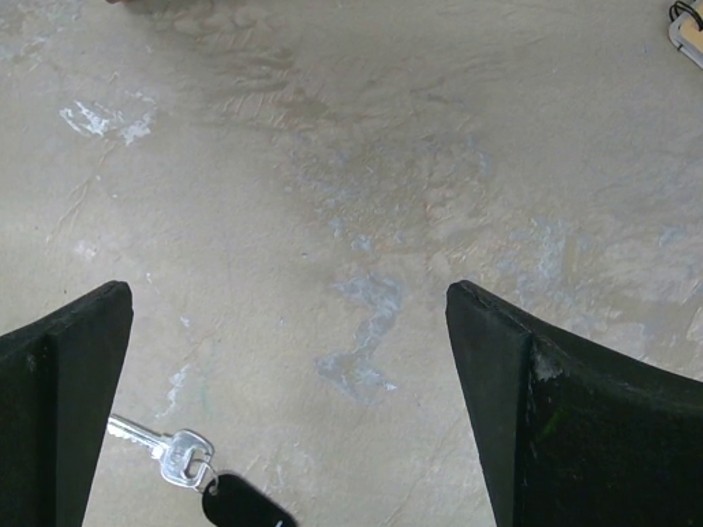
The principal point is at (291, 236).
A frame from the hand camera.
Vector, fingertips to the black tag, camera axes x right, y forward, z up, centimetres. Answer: (-2.0, 9.5, -11.1)
